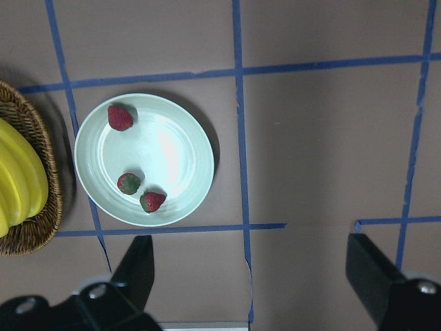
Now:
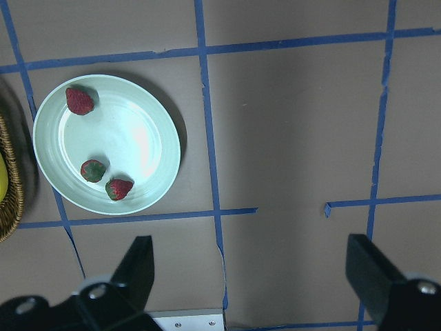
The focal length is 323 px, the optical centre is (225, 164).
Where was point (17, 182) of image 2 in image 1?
[57, 193]
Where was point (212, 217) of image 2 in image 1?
[241, 231]
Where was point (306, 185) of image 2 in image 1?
[336, 202]
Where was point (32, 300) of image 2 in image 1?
on the gripper
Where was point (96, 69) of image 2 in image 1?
[136, 88]
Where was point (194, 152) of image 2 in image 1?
[226, 167]
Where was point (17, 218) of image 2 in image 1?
[55, 227]
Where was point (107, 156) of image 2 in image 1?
[142, 170]
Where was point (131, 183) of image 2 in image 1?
[165, 196]
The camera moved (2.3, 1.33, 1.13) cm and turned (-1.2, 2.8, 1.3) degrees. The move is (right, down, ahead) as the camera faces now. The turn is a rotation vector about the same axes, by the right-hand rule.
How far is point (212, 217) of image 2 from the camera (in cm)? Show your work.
In image 1: (241, 231)
Lens distortion: small
Corrected for the turn = (241, 231) rotated by (1.2, -2.8, -1.3) degrees = (227, 224)
Shift in x = 227 - 212 = 15 px
Pixels from centre = 227 - 225 = 2 px
Depth = (focal length · move right - pixels from centre · move ahead) / shift = (323 · 2.3 - 2 · 1.13) / 15 = (742.9 - 2.26) / 15 = 740.64 / 15 = 49.4 cm
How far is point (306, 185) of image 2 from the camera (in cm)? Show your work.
In image 1: (336, 202)
Lens distortion: small
Corrected for the turn = (336, 202) rotated by (1.2, -2.8, -1.3) degrees = (319, 192)
Shift in x = 319 - 306 = 13 px
Pixels from centre = 319 - 225 = 94 px
Depth = (focal length · move right - pixels from centre · move ahead) / shift = (323 · 2.3 - 94 · 1.13) / 13 = (742.9 - 106.22) / 13 = 636.68 / 13 = 49.0 cm
